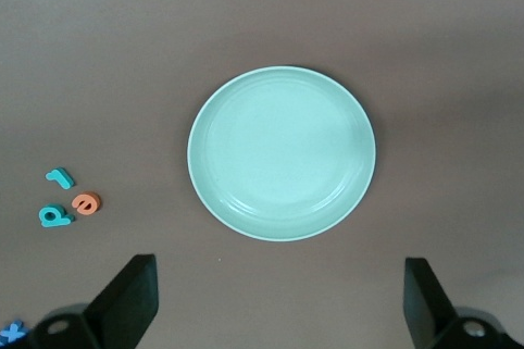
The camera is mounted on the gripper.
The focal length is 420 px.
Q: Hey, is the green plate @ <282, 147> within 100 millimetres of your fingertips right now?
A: no
